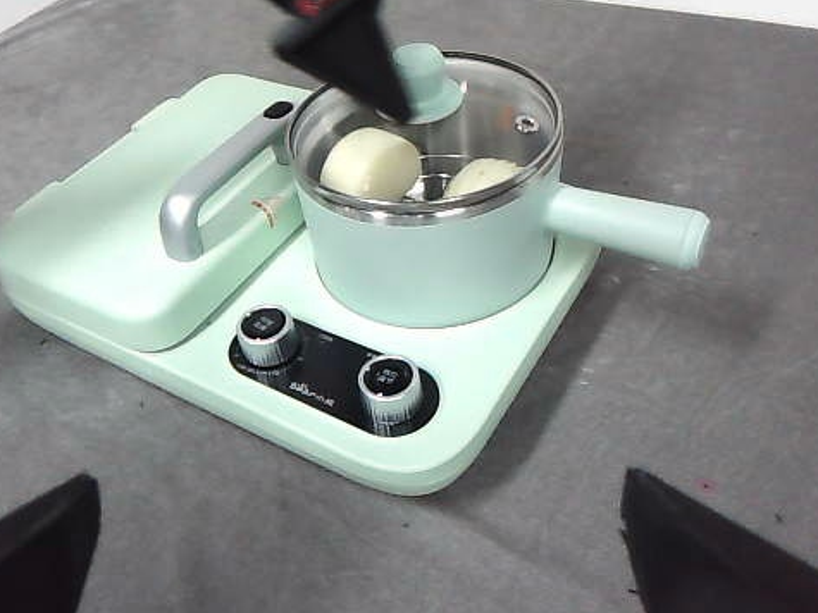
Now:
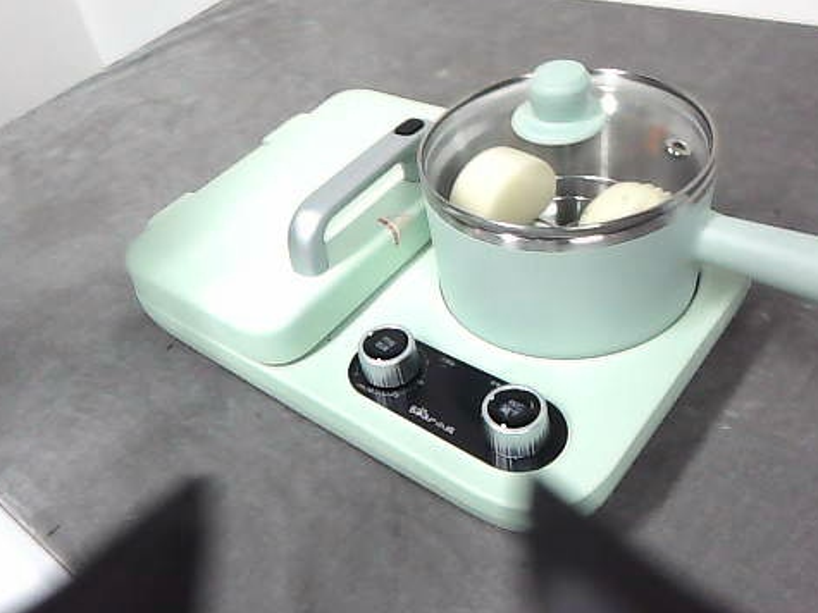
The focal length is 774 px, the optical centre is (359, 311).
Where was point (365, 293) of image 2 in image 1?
[243, 275]
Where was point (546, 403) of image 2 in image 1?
[419, 370]
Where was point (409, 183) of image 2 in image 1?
[280, 166]
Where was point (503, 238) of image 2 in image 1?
[372, 215]
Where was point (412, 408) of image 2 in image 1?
[292, 385]
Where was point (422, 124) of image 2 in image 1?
[291, 107]
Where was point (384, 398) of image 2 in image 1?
[265, 377]
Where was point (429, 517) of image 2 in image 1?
[315, 489]
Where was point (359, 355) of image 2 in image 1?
[238, 337]
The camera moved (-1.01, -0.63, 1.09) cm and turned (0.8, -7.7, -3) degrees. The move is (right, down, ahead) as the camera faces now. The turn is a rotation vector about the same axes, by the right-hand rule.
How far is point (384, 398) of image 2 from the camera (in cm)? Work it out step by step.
In image 1: (265, 377)
Lens distortion: small
Without the rotation = (265, 377) rotated by (-0.8, 7.7, 3) degrees = (366, 385)
Disparity in x = 366 − 384 = -18 px
Pixels from centre = 366 − 359 = 7 px
Depth = (focal length × move right − pixels from centre × move ahead) ÷ disparity = (774 × (-1.01) − 7 × 1.09) ÷ (-18) = (-781.74 − 7.63) ÷ (-18) = -789.37 ÷ (-18) = 43.9 cm
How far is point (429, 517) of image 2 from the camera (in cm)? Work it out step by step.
In image 1: (315, 489)
Lens distortion: small
Without the rotation = (315, 489) rotated by (-0.8, 7.7, 3) degrees = (410, 501)
Disparity in x = 410 − 429 = -19 px
Pixels from centre = 410 − 359 = 51 px
Depth = (focal length × move right − pixels from centre × move ahead) ÷ disparity = (774 × (-1.01) − 51 × 1.09) ÷ (-19) = (-781.74 − 55.59) ÷ (-19) = -837.33 ÷ (-19) = 44.1 cm
